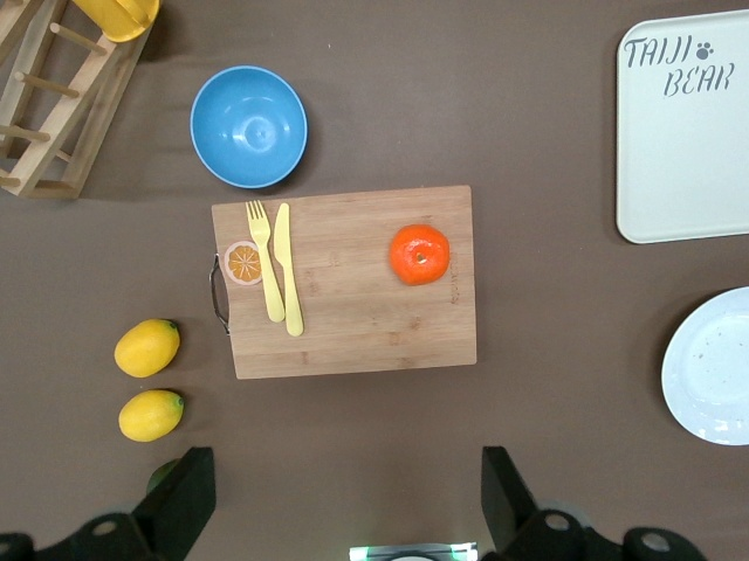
Relative to my gripper, is the orange @ (419, 248) on the left or the right? Answer in JSON.
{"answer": "right"}
hand lined up w/ the cutting board @ (370, 321) to within 1 cm? Answer in JSON.
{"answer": false}
Vertically, in the tool's frame, how far is it from the tool tip's line to the orange @ (419, 248) (cm)? Answer in JSON. Use signs: + is down.
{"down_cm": -7.3}
How far forward until the jaws are level with the cutting board @ (370, 321) (cm)? Answer in JSON.
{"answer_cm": 44.2}
